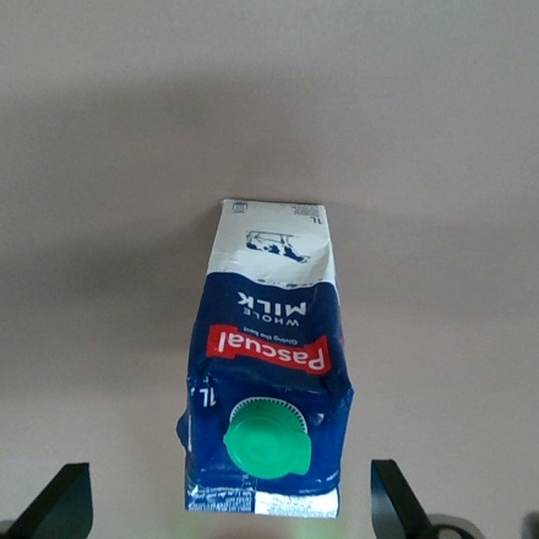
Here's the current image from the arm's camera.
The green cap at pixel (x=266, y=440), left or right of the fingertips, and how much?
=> right: 1.2 cm
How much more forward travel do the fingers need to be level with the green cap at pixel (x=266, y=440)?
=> around 2.2 cm
